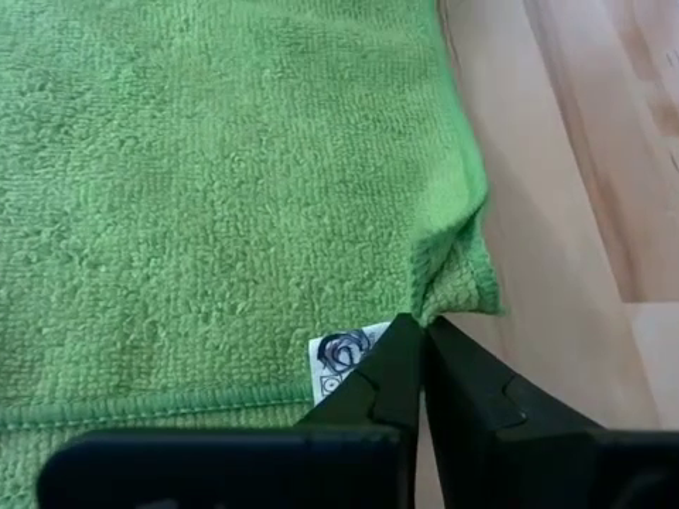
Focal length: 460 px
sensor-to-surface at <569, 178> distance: 145 millimetres
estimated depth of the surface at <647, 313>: 127 millimetres
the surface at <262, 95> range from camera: 145 millimetres
